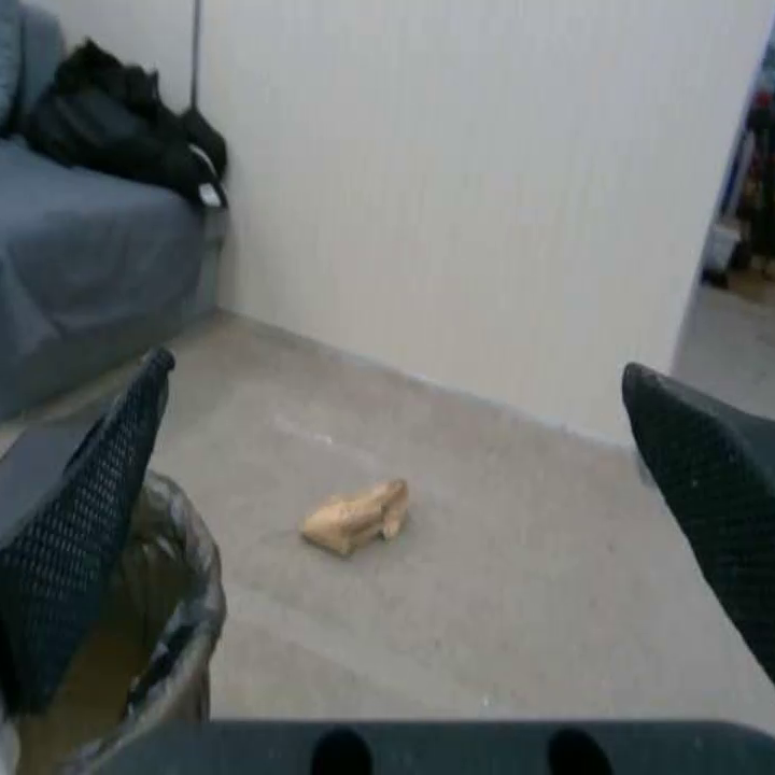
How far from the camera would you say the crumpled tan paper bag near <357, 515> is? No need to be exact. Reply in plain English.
About 33 inches from the camera.
